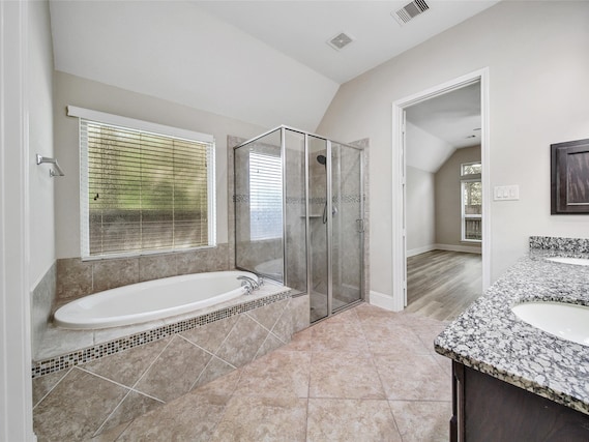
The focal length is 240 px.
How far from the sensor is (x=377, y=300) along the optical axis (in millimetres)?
2700

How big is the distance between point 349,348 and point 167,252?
74.7 inches

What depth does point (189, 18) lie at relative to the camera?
197cm

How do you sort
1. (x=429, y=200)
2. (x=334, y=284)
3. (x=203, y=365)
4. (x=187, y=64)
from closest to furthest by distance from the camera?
(x=203, y=365) → (x=187, y=64) → (x=334, y=284) → (x=429, y=200)

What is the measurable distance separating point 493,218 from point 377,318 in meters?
1.38

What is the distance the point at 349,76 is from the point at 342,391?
3166 millimetres

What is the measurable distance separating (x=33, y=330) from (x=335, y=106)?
10.9 ft

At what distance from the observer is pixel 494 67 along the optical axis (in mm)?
1834

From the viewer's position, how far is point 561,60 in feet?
5.01

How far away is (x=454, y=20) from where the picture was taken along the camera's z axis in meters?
2.01

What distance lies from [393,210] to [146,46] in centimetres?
266

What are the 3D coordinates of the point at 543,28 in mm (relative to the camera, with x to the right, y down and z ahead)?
(1762, -1356, 1593)

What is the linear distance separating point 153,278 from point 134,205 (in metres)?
0.70

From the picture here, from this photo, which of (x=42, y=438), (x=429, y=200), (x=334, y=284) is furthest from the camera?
(x=429, y=200)

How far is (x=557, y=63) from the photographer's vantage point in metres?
1.54

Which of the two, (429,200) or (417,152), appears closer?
(417,152)

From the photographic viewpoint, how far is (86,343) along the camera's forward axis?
1298mm

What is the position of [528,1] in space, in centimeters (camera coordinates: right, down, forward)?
(172, -160, 166)

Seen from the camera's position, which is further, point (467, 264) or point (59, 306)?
point (467, 264)

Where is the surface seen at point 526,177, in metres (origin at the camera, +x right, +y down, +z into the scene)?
(1.72, -0.32, 1.68)

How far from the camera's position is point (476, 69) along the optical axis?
6.35 feet

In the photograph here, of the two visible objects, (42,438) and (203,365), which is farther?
(203,365)

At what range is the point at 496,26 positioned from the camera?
1.82m
